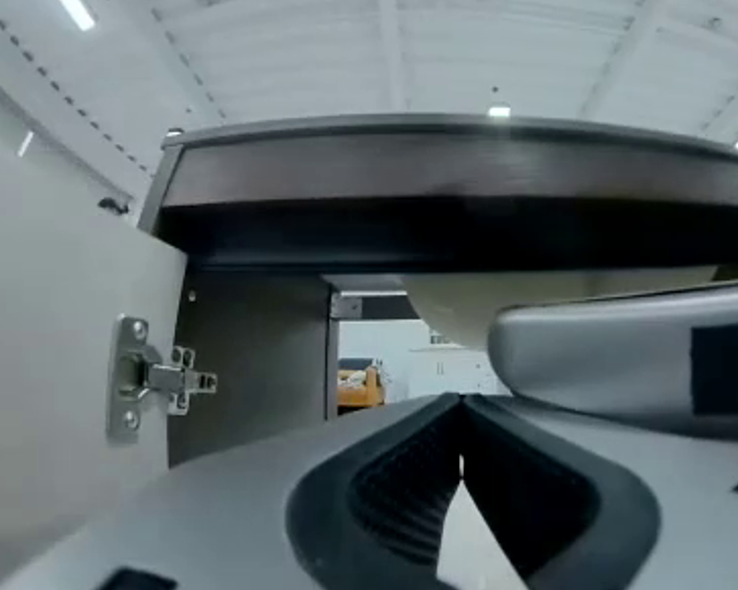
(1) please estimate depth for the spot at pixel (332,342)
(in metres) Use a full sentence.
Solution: In camera coordinates, the spot at pixel (332,342) has a depth of 0.62 m.
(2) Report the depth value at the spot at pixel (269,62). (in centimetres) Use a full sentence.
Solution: In camera coordinates, the spot at pixel (269,62) has a depth of 232 cm.
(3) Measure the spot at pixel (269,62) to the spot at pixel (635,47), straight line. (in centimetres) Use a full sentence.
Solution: As the crow flies, the spot at pixel (269,62) to the spot at pixel (635,47) is 312 cm.
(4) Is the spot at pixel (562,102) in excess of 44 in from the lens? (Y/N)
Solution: Y.
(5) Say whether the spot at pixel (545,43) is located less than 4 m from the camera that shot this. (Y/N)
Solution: Y.
